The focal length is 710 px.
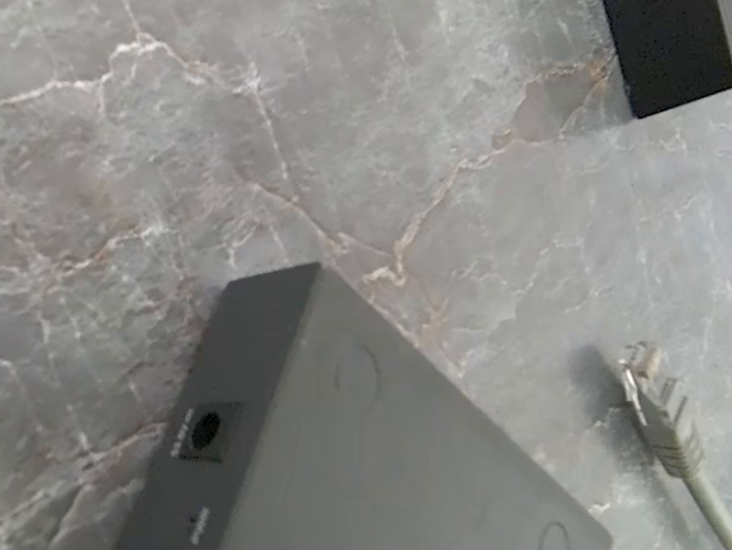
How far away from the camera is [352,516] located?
112mm

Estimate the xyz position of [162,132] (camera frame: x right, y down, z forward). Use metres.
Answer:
(-0.037, -0.024, 0.127)

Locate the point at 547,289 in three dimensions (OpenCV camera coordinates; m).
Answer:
(0.045, 0.004, 0.223)

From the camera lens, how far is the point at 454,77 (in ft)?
0.663

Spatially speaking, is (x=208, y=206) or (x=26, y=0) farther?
(x=208, y=206)

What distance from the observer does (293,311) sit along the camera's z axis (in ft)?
0.371

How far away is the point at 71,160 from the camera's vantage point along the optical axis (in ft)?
0.367

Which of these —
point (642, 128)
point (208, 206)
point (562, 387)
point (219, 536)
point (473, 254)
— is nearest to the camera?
point (219, 536)

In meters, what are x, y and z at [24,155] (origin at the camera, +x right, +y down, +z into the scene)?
(-0.053, -0.018, 0.105)

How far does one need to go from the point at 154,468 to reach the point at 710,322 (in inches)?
9.68

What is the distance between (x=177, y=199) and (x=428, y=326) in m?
0.074

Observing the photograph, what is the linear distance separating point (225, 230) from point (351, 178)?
0.128ft

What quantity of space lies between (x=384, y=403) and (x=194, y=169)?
0.052m

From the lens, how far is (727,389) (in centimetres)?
31.0

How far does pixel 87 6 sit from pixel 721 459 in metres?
0.264

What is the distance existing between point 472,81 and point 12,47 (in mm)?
130

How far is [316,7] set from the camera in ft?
0.540

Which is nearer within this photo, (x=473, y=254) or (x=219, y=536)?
(x=219, y=536)

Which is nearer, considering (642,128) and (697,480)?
(697,480)

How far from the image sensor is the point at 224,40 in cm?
14.2

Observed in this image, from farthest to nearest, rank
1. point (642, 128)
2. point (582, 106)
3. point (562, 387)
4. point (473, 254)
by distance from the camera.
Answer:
point (642, 128), point (582, 106), point (562, 387), point (473, 254)

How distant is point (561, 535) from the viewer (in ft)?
0.513

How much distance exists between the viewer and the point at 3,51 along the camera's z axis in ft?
0.344
